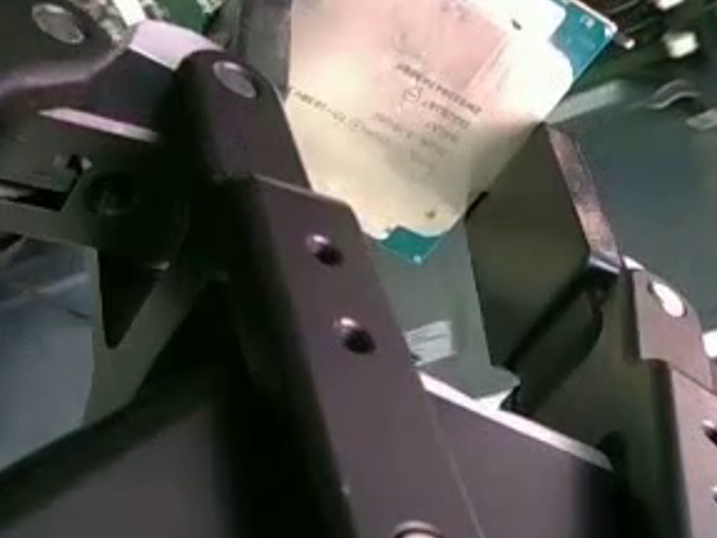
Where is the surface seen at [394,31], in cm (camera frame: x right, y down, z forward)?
(0.5, -3.5, 14.5)

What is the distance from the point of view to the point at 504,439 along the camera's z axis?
0.307ft

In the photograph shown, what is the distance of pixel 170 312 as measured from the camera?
0.322ft

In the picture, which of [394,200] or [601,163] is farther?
[601,163]

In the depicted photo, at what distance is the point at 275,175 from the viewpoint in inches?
3.98

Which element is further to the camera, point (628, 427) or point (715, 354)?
point (715, 354)

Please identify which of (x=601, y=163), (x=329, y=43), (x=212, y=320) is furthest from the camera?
(x=601, y=163)

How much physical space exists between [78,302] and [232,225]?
336 mm

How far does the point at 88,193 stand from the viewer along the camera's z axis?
109mm

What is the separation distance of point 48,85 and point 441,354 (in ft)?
0.711

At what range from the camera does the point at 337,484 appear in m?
0.069

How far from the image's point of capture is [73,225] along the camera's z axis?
10.9cm

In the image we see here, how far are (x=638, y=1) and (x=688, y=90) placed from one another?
1.45 inches

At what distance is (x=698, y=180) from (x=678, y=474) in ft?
0.805

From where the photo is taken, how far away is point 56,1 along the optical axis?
10.9 centimetres

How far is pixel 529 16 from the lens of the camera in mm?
146

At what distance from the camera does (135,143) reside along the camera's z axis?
10.6 cm

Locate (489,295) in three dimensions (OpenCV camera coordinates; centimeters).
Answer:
(2.0, 0.4, 15.4)

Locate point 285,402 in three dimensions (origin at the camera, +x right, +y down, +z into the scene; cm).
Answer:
(-0.6, 1.0, 7.6)

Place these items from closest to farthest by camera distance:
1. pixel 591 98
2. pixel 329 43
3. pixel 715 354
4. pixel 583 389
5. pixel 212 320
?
pixel 212 320, pixel 583 389, pixel 329 43, pixel 715 354, pixel 591 98

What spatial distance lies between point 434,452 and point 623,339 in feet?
0.160

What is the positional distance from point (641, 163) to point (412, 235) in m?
0.192

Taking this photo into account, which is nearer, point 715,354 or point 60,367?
point 715,354
